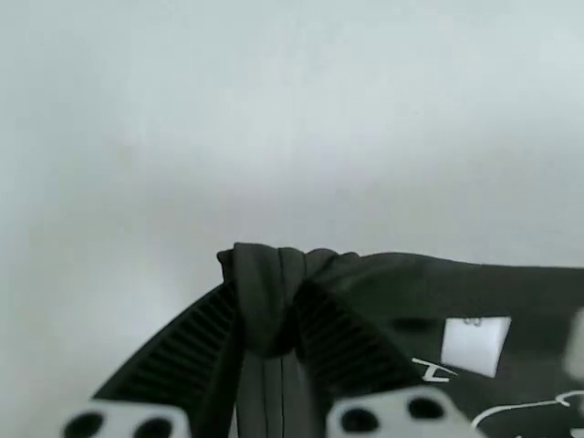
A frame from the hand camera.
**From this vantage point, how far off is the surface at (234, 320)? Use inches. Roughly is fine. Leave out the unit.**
4

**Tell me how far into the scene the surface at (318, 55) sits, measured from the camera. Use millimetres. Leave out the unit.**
292

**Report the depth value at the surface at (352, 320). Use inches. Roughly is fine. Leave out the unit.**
4

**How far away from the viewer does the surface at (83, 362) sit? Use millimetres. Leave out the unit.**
254

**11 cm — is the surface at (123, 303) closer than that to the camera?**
no

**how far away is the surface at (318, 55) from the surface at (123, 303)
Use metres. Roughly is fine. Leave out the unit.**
0.21

